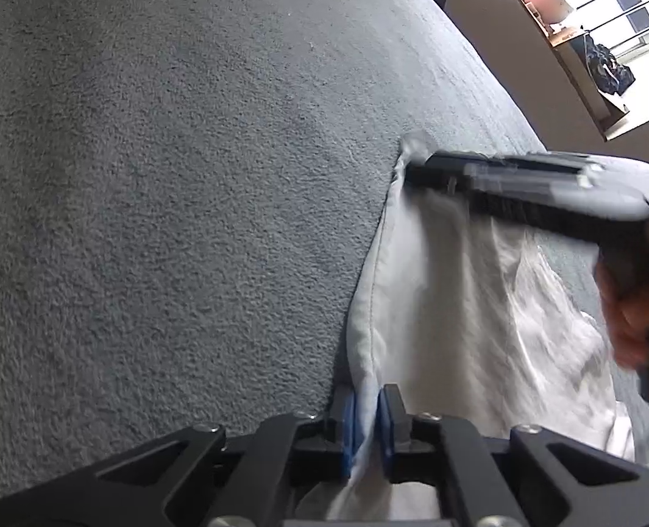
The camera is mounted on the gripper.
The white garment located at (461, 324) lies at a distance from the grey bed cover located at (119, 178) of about 6 in.
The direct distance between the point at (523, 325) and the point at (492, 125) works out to 14 in.
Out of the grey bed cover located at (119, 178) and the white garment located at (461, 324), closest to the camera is the grey bed cover.
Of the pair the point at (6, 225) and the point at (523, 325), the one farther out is the point at (523, 325).
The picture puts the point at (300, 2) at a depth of 11 in.
